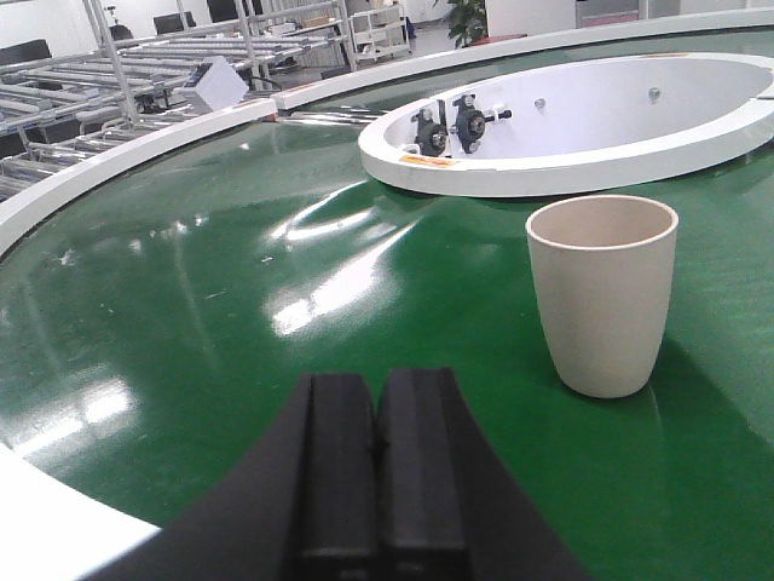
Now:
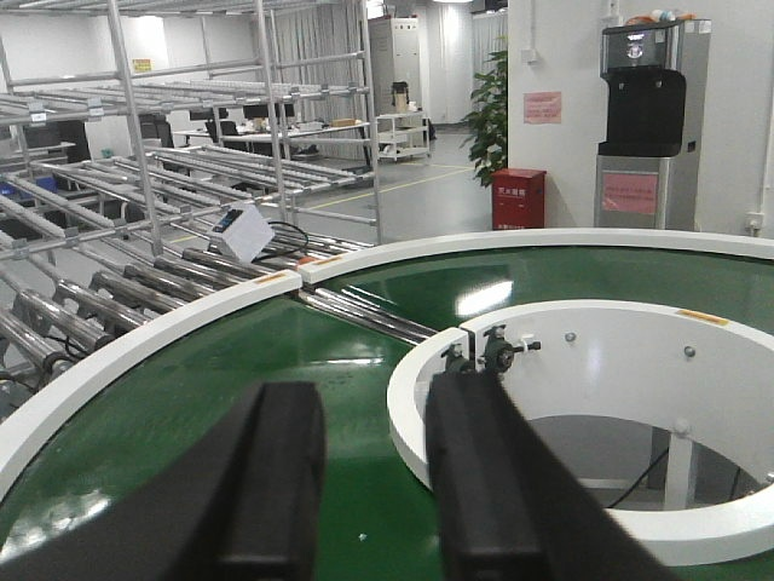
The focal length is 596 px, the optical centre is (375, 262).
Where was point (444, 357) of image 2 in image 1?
[415, 122]
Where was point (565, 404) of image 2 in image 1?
hidden
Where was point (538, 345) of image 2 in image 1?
[509, 113]
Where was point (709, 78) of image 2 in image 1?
out of view
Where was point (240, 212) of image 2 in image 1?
[209, 65]
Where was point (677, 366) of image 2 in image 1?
[643, 111]
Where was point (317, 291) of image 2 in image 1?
[293, 114]
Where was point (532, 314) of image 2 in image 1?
[502, 82]
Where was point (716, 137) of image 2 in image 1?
out of view
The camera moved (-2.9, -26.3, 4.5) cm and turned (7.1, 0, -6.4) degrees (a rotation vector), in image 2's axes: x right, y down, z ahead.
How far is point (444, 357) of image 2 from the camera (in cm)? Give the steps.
Match in image 1: (415, 122)
Lens distortion: small
Without the rotation = (415, 122) rotated by (-7.1, 0, 6.4) degrees = (425, 203)
Shift in y = 203 - 357 = -154 px
Pixels from centre = 203 - 262 = -59 px
Depth = (focal length * move down - pixels from centre * move ahead) / shift = (596 * (-26.3) - (-59) * 4.5) / (-154) = (-15674.8 - (-265.5)) / (-154) = -15409.3 / (-154) = 100.1 cm
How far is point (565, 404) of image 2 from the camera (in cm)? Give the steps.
Match in image 1: hidden, so can't triangulate
Depth by eye ~ 114.8 cm
